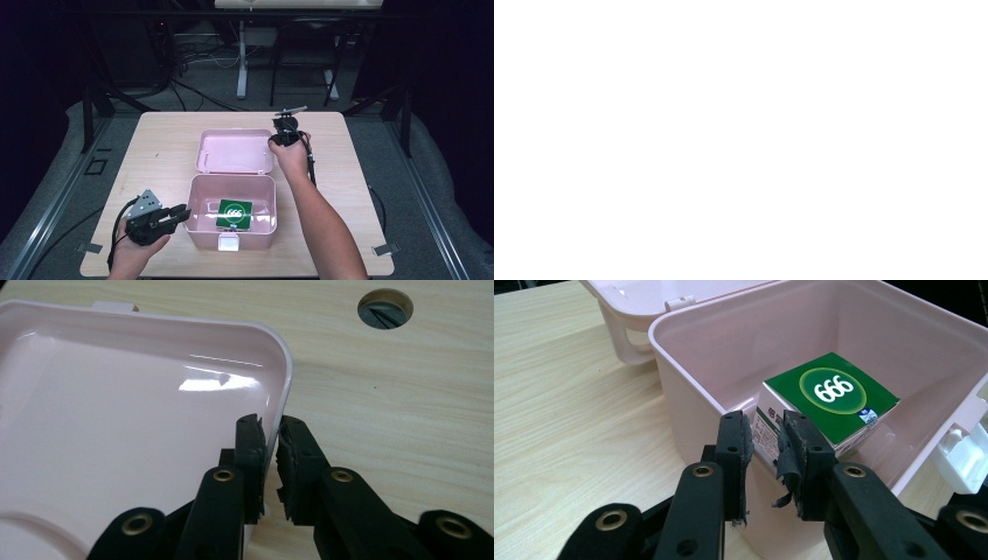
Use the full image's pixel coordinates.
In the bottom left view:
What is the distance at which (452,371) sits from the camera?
211 millimetres

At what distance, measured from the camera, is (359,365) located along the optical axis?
0.230m

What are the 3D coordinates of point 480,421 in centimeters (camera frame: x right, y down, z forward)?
(18.2, 0.2, 19.5)

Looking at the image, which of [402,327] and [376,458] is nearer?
[376,458]

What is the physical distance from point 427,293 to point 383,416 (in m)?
0.133

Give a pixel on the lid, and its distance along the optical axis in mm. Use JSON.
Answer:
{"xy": [127, 425], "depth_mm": 153}

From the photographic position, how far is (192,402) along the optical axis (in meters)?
0.152

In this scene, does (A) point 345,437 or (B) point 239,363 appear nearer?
(B) point 239,363

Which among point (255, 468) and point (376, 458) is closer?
point (255, 468)

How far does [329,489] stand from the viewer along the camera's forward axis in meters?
0.065

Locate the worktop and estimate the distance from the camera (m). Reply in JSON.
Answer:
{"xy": [402, 414], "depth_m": 0.209}

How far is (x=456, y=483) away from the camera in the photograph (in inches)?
7.30

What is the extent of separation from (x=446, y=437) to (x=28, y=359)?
0.317 meters

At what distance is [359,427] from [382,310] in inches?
4.94

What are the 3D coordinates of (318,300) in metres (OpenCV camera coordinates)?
(0.075, -0.124, 0.262)

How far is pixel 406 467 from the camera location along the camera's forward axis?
0.196 m

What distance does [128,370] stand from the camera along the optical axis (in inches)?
6.60

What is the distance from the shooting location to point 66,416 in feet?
0.534

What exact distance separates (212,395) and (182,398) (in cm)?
1.9
